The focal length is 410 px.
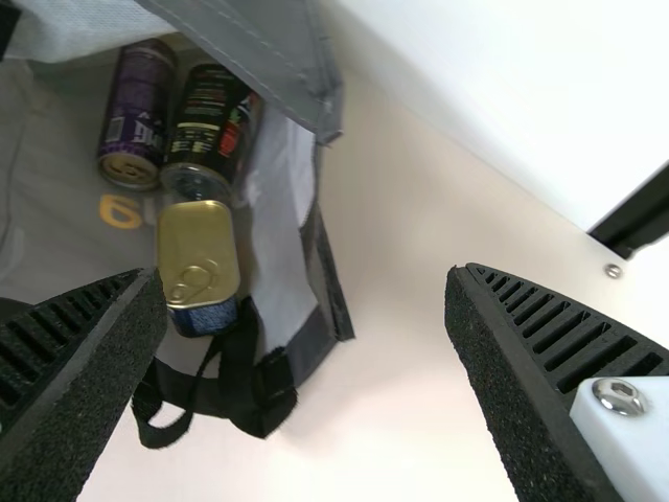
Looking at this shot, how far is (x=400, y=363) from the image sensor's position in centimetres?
32.1

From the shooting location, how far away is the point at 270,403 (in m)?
0.271

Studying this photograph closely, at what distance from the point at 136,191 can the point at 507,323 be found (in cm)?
34.7

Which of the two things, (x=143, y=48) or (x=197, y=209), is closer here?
(x=197, y=209)

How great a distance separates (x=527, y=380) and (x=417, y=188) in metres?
0.336

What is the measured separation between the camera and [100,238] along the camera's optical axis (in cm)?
32.1

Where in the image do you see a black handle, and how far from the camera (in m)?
(241, 388), 0.270 m

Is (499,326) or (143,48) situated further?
(143,48)

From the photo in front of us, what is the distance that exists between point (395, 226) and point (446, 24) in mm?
175

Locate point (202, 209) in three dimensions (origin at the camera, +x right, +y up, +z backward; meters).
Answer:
(-0.099, 0.030, -0.305)

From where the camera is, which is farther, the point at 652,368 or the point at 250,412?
the point at 250,412

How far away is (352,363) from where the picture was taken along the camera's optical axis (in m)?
0.320

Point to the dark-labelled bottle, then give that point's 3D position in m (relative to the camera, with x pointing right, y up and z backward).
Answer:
[214,119], at (-0.100, 0.108, -0.340)

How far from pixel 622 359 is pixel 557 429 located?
0.022 metres

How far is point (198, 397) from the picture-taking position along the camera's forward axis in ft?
0.904

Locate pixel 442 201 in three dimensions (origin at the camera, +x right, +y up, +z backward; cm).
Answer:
(10.2, 4.6, -38.9)

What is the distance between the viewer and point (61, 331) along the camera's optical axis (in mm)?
82

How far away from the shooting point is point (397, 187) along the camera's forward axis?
0.394 meters

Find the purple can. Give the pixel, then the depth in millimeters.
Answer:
(137,116), 340 millimeters

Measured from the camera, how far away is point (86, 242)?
12.36 inches

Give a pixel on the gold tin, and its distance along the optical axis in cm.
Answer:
(195, 246), 29.1 cm
